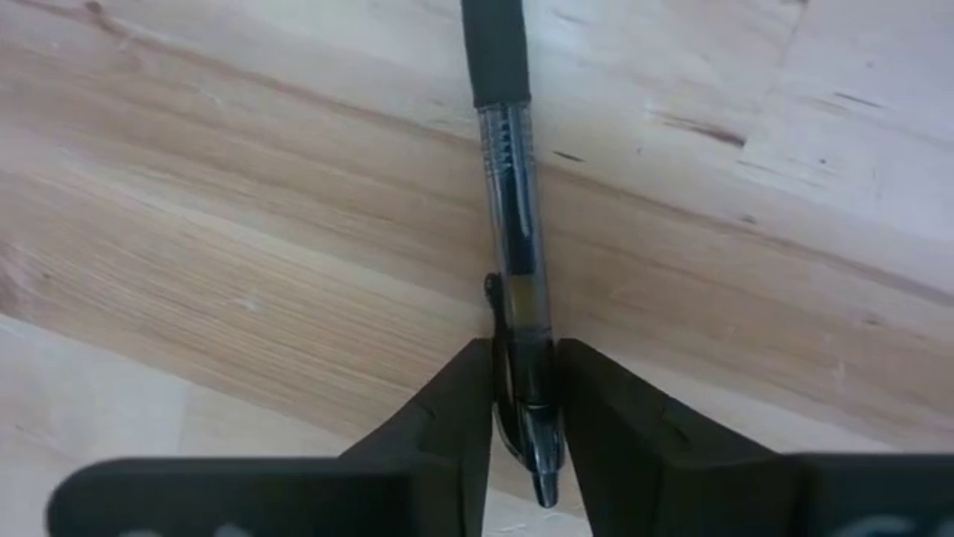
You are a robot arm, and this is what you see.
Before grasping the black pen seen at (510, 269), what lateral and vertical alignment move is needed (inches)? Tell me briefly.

Shift 0.2 inches left and 1.0 inches up.

